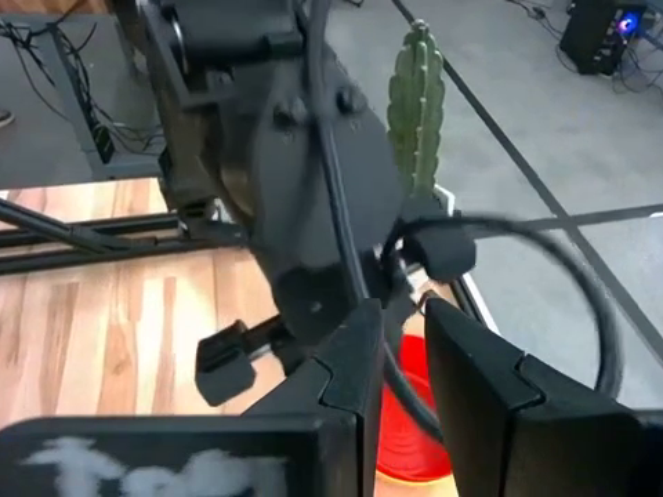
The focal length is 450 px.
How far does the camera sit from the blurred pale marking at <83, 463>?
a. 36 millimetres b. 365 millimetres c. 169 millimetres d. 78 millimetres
a.

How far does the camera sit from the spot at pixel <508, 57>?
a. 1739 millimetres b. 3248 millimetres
b.

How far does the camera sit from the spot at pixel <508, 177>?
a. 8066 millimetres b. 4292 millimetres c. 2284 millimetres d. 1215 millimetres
c.

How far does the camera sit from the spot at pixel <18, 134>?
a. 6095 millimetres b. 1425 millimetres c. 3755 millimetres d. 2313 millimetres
d.

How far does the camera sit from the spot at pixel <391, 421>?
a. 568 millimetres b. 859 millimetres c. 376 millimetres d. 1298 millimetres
c.

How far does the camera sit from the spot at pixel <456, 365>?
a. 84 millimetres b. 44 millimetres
a.

